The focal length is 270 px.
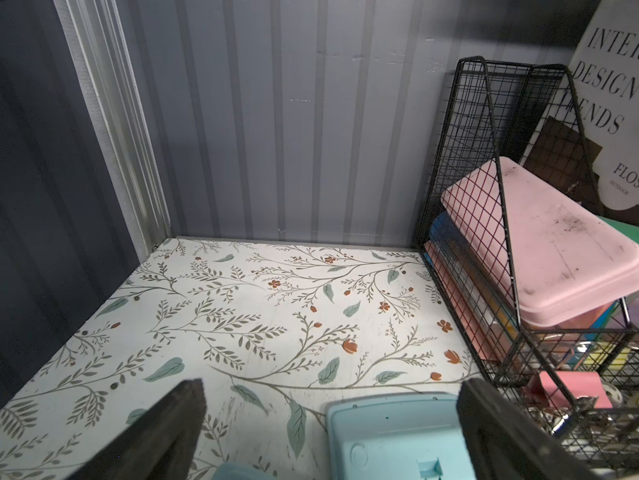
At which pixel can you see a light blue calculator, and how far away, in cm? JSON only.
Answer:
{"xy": [393, 436], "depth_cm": 18.2}

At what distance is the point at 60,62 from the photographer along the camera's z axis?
309 millimetres

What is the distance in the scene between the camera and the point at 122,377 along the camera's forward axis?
246mm

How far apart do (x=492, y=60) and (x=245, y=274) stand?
16.43 inches

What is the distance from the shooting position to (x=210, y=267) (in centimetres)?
37.7

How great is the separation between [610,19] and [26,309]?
61.3cm

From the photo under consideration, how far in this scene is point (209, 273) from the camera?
36.7 cm

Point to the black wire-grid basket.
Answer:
(509, 264)

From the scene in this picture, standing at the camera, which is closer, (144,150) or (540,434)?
(540,434)

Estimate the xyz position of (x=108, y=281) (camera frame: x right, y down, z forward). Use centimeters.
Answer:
(-28.6, 5.2, 37.3)

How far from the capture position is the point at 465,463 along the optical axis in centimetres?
17.2

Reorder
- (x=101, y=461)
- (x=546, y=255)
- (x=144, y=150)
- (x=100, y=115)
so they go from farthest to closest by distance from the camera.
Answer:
(x=144, y=150)
(x=100, y=115)
(x=546, y=255)
(x=101, y=461)

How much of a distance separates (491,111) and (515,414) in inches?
10.85

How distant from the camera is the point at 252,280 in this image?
358mm

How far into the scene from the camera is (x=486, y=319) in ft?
0.90

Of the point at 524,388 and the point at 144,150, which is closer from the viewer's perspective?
the point at 524,388

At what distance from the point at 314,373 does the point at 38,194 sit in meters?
0.34

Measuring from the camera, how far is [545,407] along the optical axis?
214 millimetres

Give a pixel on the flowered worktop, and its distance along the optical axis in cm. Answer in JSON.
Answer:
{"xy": [235, 316], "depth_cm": 30.8}

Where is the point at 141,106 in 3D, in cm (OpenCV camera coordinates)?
(-25.2, -17.7, 38.8)
